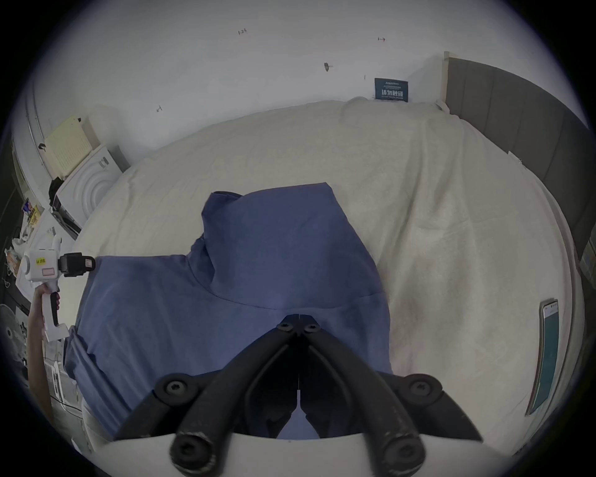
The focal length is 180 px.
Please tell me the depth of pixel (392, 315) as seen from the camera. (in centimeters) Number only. 12.7
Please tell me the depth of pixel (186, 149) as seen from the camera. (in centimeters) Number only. 53.6
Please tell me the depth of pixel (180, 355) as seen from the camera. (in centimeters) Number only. 12.9
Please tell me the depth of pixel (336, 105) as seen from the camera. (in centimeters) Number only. 54.9
